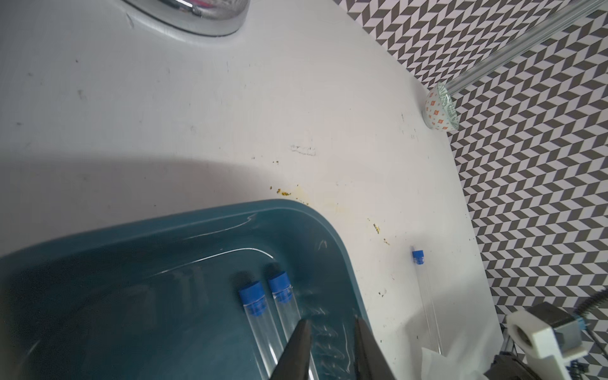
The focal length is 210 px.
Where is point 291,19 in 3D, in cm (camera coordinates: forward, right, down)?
(28.9, -3.6, -23.1)

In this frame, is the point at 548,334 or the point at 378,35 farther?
the point at 378,35

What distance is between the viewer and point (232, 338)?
0.483ft

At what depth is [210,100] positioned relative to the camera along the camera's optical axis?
18.2cm

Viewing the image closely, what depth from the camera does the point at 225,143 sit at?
181mm

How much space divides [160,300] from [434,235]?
0.438 m

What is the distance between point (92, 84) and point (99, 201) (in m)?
0.071

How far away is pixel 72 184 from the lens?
115mm

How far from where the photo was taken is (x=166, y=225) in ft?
0.280

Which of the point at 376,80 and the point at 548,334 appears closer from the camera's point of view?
the point at 548,334

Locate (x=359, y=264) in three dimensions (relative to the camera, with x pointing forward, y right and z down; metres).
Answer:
(0.254, 0.049, 0.072)

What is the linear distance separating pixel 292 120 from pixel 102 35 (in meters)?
0.154

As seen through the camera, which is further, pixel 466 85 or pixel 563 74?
pixel 466 85

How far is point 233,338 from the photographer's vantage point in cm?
14.8

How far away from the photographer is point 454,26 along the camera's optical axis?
0.493m

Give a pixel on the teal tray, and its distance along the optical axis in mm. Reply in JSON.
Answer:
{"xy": [184, 224], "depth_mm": 90}

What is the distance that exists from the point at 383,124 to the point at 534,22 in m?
0.539

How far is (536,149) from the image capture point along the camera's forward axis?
0.564m
